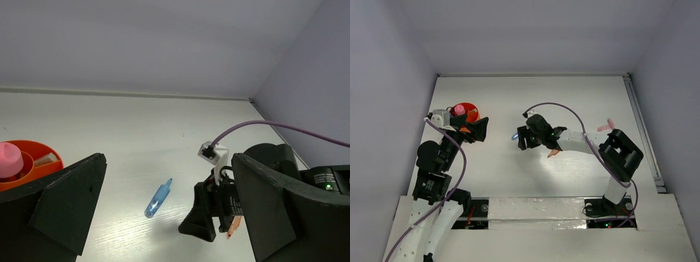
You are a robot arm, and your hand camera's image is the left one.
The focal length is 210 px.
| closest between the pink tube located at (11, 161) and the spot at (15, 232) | The spot at (15, 232). |
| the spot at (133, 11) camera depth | 588 mm. |
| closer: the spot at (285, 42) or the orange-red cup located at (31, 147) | The orange-red cup located at (31, 147). |
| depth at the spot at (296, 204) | 72 mm. |
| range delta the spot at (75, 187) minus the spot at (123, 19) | -487 mm. |
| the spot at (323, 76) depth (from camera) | 785 mm. |
